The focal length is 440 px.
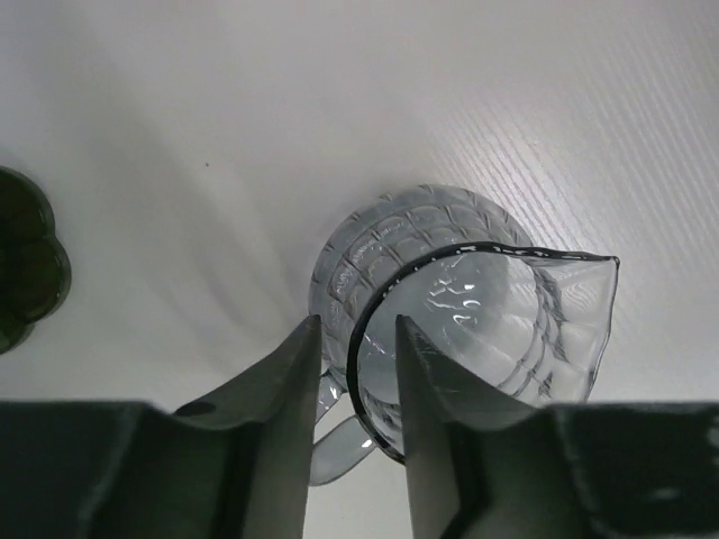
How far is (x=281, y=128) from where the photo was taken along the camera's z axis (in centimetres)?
20.3

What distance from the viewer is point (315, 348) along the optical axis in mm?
121

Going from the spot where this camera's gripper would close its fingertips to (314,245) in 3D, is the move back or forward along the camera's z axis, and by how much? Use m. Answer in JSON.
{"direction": "forward", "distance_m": 0.065}

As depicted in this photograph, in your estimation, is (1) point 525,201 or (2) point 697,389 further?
(2) point 697,389

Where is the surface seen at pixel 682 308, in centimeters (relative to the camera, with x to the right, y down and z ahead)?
(16.9, 1.9, 23.1)

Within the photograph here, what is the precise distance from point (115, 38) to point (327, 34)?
0.09 m

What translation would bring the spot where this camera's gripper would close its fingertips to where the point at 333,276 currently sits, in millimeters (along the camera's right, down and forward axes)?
(-12, -16, 53)

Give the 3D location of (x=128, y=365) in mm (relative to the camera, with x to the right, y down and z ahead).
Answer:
(-118, 47, 219)

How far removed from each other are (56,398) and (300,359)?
0.19 m

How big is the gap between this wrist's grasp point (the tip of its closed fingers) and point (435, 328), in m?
0.08

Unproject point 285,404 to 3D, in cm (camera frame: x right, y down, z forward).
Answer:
(-1.4, 2.4, 7.9)

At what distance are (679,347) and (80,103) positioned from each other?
32.3 centimetres

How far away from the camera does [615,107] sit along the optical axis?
0.689 feet

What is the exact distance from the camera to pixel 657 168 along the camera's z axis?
217 mm

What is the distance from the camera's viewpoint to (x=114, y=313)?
0.21 meters

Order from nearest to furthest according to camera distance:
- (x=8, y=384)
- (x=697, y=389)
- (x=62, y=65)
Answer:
(x=62, y=65) → (x=8, y=384) → (x=697, y=389)

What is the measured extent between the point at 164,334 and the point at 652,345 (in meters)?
0.25

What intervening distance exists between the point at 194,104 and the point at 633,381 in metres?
0.26

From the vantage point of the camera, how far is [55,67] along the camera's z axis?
0.633 ft

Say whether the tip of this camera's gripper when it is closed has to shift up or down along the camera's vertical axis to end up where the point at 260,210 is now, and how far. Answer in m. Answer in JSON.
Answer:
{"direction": "up", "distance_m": 0.048}

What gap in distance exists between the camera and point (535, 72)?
205 mm

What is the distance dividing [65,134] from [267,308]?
12.1 cm

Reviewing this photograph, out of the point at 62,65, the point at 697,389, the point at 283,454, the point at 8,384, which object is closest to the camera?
the point at 283,454

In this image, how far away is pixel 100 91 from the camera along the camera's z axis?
0.20m

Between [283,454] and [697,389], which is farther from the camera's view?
[697,389]

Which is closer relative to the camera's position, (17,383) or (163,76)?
(163,76)

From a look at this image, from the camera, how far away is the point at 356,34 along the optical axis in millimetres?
198
